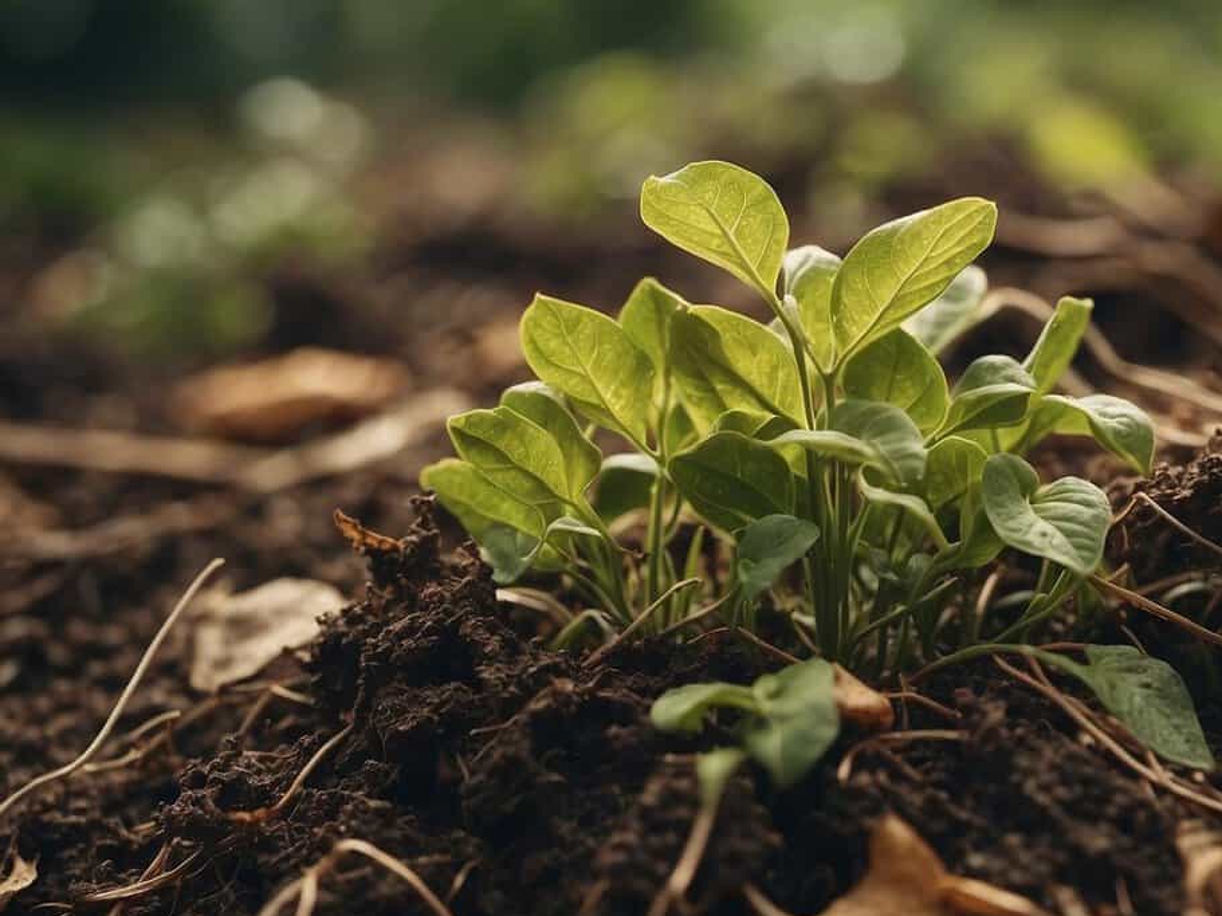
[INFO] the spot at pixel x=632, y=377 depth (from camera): 39 cm
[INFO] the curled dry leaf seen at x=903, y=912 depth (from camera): 34 cm
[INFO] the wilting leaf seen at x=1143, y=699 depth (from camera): 37 cm
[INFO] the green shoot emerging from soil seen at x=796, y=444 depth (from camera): 37 cm
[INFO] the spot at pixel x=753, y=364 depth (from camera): 38 cm
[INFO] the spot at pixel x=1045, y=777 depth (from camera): 36 cm
